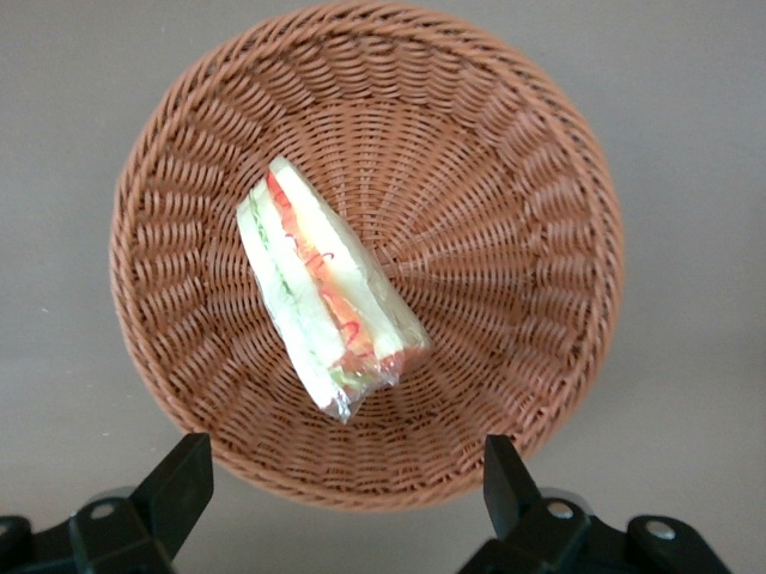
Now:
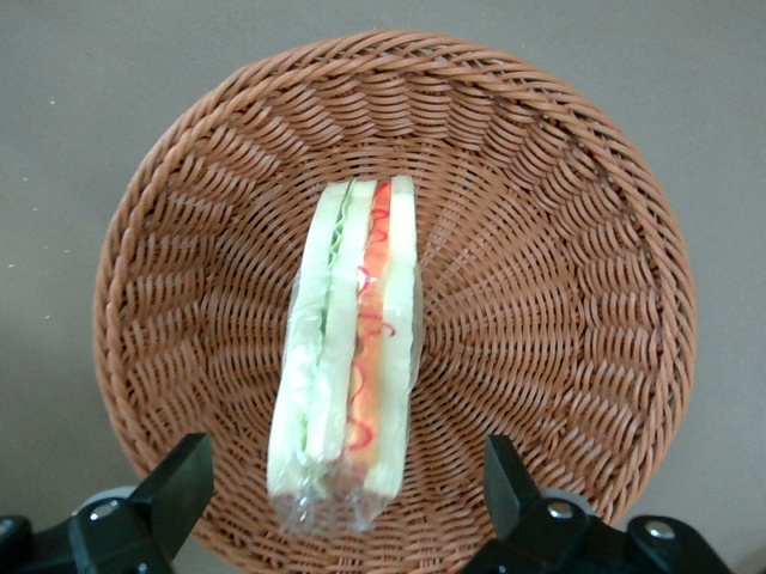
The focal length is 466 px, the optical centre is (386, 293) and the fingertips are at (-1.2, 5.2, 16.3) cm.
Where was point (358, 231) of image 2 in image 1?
[272, 216]
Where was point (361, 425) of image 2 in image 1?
[348, 323]
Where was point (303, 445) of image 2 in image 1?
[318, 363]
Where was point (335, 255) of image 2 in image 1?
[266, 242]
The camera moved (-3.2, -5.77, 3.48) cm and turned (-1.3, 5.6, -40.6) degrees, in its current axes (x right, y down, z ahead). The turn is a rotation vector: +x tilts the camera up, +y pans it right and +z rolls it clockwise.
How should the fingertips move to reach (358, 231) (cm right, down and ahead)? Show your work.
In image 1: (272, 216)
Lens distortion: small
With the camera's turn undone = (272, 216) rotated by (1.3, -5.6, 40.6) degrees = (310, 131)
Shift in y = 131 − 231 = -100 px
Pixels from centre = 131 − 293 = -162 px
Depth = (focal length × move down − pixels from centre × move ahead) ÷ shift = (466 × (-5.77) − (-162) × 3.48) ÷ (-100) = (-2688.82 − (-563.76)) ÷ (-100) = -2125.06 ÷ (-100) = 21.3 cm
Right of the camera = (x − centre x) × depth ÷ focal length = (358 − 386) × 21.3 ÷ 466 = -1.3 cm
Down from the camera = (y − centre y) × depth ÷ focal length = (231 − 293) × 21.3 ÷ 466 = -2.8 cm
From the fingertips = (right, down, depth) − fingertips = (-1.3, -2.8, 21.3) − (-1.2, 5.2, 16.3) = (-0.1, -8.0, 5.0) cm
If I closed now, would that point be between the fingertips? no
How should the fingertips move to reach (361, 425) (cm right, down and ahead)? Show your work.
In image 1: (348, 323)
Lens distortion: small
With the camera's turn undone = (348, 323) rotated by (1.3, -5.6, 40.6) degrees = (298, 266)
Shift in y = 266 − 425 = -159 px
Pixels from centre = 266 − 293 = -27 px
Depth = (focal length × move down − pixels from centre × move ahead) ÷ shift = (466 × (-5.77) − (-27) × 3.48) ÷ (-159) = (-2688.82 − (-93.96)) ÷ (-159) = -2594.86 ÷ (-159) = 16.3 cm
Right of the camera = (x − centre x) × depth ÷ focal length = (361 − 386) × 16.3 ÷ 466 = -0.9 cm
Down from the camera = (y − centre y) × depth ÷ focal length = (425 − 293) × 16.3 ÷ 466 = 4.6 cm
From the fingertips = (right, down, depth) − fingertips = (-0.9, 4.6, 16.3) − (-1.2, 5.2, 16.3) = (0.3, -0.6, 0.0) cm
If I closed now, would that point be between the fingertips? yes
